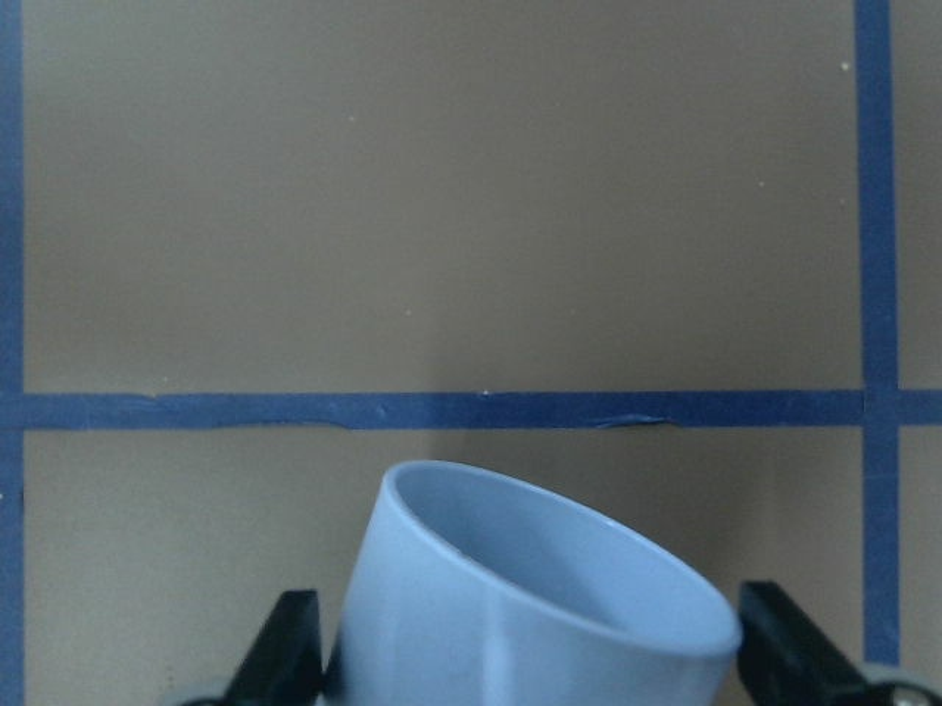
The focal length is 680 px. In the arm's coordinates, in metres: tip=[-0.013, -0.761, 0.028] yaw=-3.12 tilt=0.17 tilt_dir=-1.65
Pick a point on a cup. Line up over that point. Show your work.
Cup: pixel (515, 589)
Going straight down, the gripper lands at: (525, 601)
Offset right in the picture ≈ -0.004 m
Offset up in the picture ≈ 0.014 m
Picture right, in the arm's axes = (cos(yaw), sin(yaw)) = (cos(-3.12), sin(-3.12)) = (-1.000, -0.022)
Picture up, in the arm's axes = (-sin(yaw), cos(yaw)) = (0.022, -1.000)
Move = offset right × picture right + offset up × picture up = -0.004 × (-1.000, -0.022) + 0.014 × (0.022, -1.000) = (0.004, -0.014) m
New position = tip + move = (-0.013, -0.761) + (0.004, -0.014) = (-0.009, -0.775) m
Length of the move = √(0.004² + (-0.014)²) = 0.015 m
Lined up before the move (within 0.02 m)? 0.015 < 0.02, so yes
